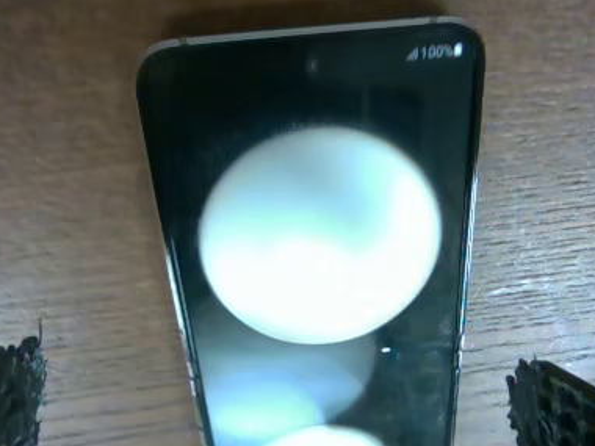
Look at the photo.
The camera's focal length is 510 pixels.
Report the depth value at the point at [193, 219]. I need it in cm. 12 cm.
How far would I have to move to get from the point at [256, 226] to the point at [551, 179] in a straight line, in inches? 3 in.
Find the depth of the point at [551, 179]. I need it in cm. 13 cm.
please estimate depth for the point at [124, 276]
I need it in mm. 129 mm.
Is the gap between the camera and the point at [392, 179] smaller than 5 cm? No.
